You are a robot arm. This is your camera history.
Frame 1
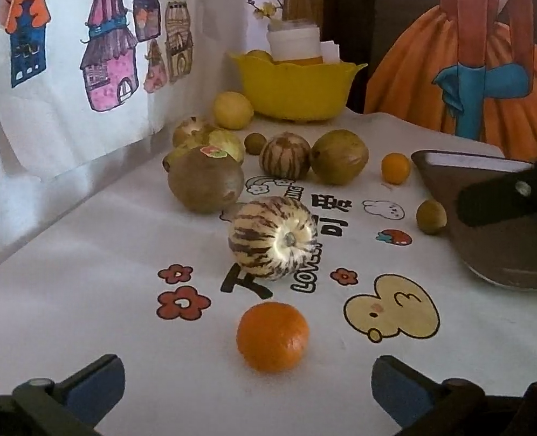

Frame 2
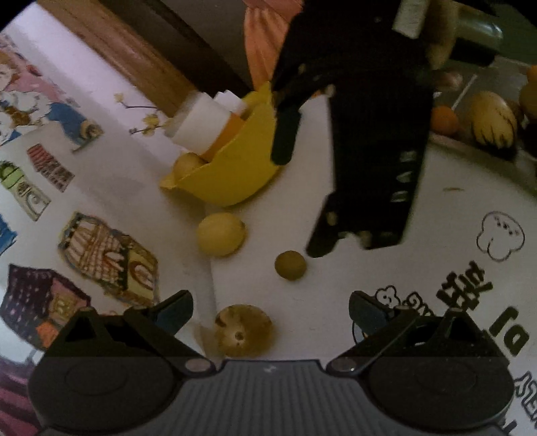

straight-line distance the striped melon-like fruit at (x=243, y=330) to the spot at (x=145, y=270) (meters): 0.104
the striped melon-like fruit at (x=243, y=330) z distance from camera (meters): 0.185
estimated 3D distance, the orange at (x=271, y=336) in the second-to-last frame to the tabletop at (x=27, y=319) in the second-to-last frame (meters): 0.138
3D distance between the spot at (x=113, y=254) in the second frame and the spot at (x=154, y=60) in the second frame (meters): 0.364
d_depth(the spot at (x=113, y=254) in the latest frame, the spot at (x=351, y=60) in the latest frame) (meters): 0.101
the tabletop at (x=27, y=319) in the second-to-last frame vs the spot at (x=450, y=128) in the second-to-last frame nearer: tabletop at (x=27, y=319) in the second-to-last frame
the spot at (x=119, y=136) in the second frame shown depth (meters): 0.329
